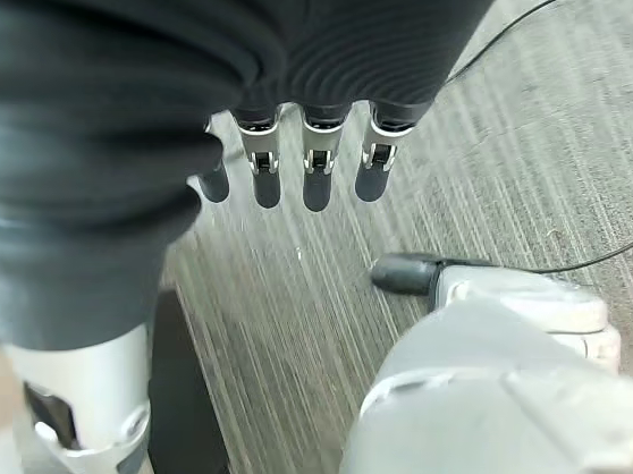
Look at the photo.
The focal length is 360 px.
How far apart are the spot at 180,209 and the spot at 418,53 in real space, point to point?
2.4 inches
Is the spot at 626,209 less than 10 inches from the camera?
no
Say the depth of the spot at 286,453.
26.5 inches
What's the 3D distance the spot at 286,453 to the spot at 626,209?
27.6 inches
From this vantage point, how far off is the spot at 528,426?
5.2 inches
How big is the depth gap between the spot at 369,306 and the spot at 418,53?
22.5 inches
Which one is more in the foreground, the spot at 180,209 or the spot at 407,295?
the spot at 180,209
